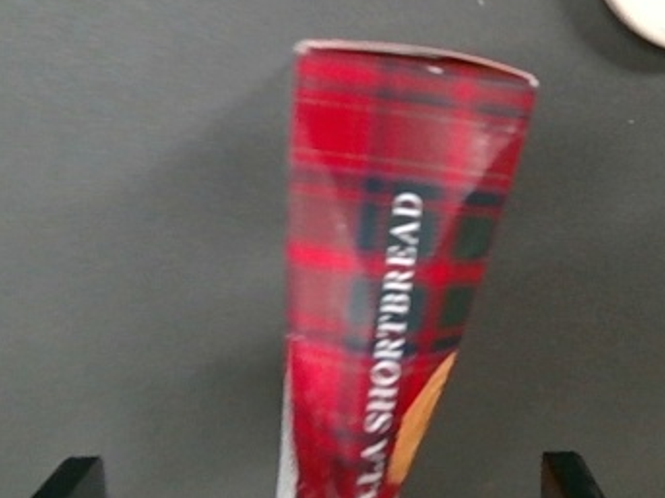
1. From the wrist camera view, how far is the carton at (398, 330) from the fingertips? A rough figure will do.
Something like 2 inches.
